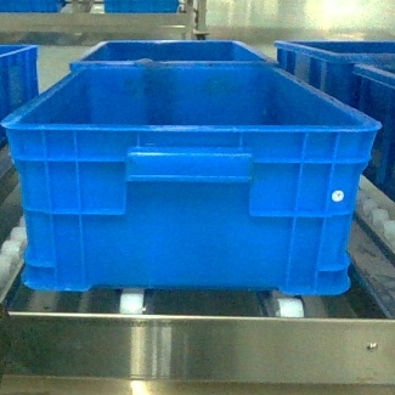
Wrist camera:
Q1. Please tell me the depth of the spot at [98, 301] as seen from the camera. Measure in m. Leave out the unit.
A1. 0.470

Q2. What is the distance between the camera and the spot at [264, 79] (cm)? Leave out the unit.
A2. 79.9

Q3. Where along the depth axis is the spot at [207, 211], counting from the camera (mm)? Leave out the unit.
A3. 425

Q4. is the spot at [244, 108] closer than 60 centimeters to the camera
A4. No.

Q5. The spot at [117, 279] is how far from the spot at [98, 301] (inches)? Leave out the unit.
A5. 1.6

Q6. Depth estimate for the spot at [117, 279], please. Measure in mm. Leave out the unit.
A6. 448

